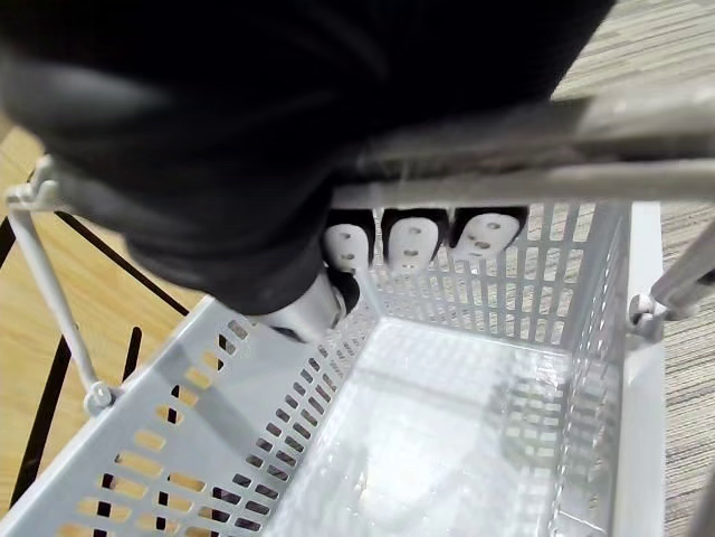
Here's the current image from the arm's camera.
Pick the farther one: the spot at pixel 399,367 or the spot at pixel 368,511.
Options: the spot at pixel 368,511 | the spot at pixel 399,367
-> the spot at pixel 399,367
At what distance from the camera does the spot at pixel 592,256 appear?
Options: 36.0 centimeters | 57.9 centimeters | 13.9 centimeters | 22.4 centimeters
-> 22.4 centimeters
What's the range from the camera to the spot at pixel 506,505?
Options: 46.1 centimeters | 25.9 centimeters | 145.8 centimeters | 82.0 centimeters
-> 25.9 centimeters
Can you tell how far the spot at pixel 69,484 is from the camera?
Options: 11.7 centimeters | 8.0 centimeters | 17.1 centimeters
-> 17.1 centimeters
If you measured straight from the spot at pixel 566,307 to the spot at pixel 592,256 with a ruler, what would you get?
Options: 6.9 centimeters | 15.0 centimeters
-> 6.9 centimeters
